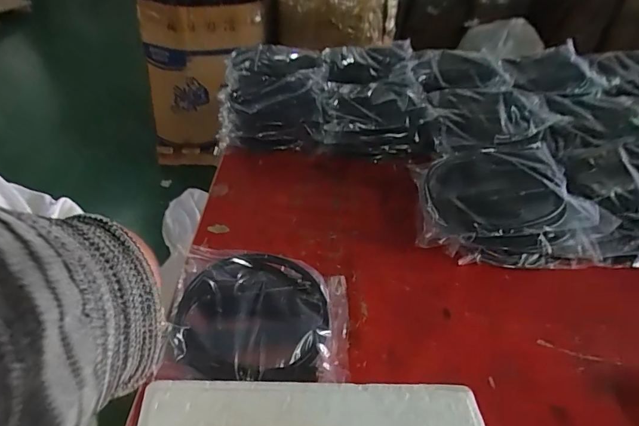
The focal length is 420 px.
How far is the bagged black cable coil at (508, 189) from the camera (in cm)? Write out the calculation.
Edge pixels: (423, 216), (597, 205)
Actual span: about 35.5 cm
Span in the image = sqrt((597 - 423)^2 + (216 - 205)^2) = 174 px
Depth = focal length * actual span / span in the image = 420 * 35.5 / 174 = 85.7 cm
